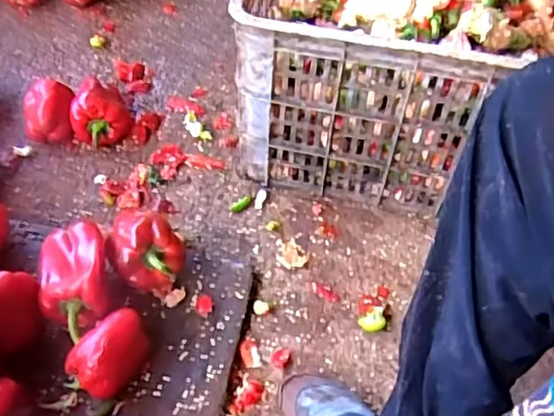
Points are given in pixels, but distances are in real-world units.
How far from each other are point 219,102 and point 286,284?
374 mm

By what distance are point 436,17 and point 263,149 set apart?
28.4cm

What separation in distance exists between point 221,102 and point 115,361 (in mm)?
519

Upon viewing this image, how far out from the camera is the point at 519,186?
1.526 feet

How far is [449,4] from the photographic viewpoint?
0.76 metres

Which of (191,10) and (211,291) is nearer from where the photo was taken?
(211,291)

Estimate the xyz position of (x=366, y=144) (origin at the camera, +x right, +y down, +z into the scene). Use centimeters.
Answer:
(11.7, -8.4, 81.1)

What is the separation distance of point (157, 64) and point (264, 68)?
421 mm

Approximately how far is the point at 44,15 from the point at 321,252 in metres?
0.74

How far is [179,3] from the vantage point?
124.0 centimetres

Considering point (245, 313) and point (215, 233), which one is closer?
point (245, 313)

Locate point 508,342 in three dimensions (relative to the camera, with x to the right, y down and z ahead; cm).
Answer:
(18.6, 10.8, 50.0)

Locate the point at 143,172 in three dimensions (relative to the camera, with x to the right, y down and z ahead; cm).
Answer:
(-20.1, -5.3, 92.2)

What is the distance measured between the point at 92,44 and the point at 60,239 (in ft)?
1.71

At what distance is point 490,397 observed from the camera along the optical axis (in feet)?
1.68

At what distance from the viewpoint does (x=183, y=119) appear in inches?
39.71

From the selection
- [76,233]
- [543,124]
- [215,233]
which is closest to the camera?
[543,124]

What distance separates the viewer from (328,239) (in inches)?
34.15

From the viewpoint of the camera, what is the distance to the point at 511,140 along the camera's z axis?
0.47 metres

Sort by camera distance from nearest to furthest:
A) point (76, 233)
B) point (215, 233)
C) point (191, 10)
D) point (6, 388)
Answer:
point (6, 388), point (76, 233), point (215, 233), point (191, 10)

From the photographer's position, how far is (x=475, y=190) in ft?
1.66

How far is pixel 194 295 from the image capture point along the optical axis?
0.78 m

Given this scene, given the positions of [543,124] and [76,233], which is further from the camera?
[76,233]
